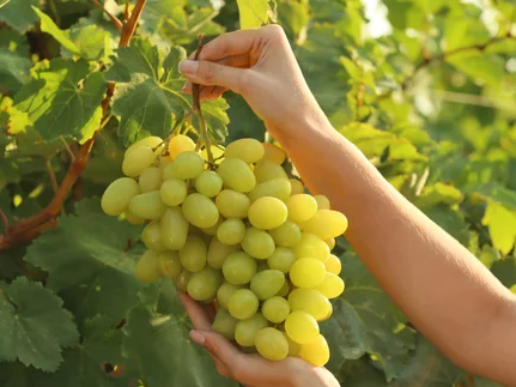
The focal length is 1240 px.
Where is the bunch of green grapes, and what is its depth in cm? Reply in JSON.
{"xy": [236, 239], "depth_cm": 96.1}
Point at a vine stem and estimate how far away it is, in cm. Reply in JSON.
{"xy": [198, 104], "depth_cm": 97.8}
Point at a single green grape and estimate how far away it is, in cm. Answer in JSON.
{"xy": [272, 189], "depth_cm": 96.3}
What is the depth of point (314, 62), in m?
1.365
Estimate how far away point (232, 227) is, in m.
0.959
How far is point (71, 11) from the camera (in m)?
1.320
